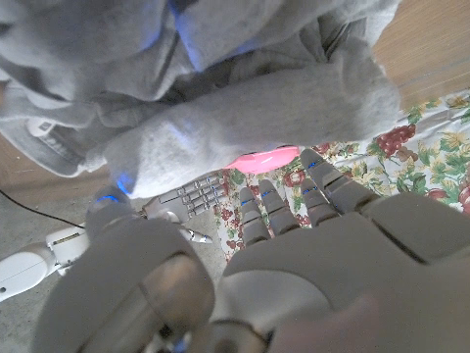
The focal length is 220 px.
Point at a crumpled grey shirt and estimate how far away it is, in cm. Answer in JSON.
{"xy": [233, 88], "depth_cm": 11.5}
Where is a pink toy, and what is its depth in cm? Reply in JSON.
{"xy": [263, 160], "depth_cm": 37.4}
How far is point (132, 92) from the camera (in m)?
0.106
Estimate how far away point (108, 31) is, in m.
0.081
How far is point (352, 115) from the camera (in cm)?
11.0
